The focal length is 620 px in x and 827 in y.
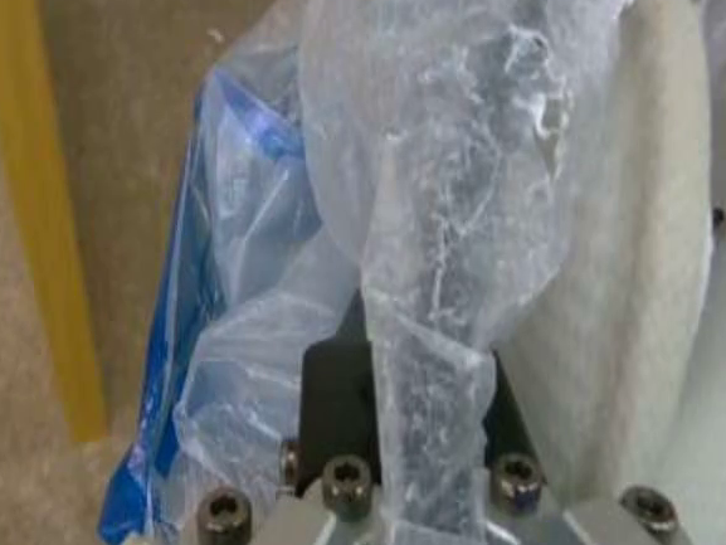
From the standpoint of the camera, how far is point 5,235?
44.7 centimetres

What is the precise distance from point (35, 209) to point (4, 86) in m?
0.051

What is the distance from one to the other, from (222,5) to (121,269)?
0.269 meters

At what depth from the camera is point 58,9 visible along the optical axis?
57.5 cm

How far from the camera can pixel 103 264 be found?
451 mm

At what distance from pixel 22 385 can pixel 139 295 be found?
9.2cm

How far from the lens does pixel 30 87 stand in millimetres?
226

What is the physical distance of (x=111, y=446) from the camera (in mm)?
387

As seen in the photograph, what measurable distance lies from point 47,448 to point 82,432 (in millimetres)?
24

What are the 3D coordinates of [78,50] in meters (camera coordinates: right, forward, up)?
(-0.258, 0.555, 0.150)

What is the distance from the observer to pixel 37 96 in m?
0.230

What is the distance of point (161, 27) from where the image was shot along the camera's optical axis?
0.594m

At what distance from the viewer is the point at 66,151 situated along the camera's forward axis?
0.494 meters

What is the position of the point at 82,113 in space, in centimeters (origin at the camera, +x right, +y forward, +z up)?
(-23.9, 51.9, 10.1)
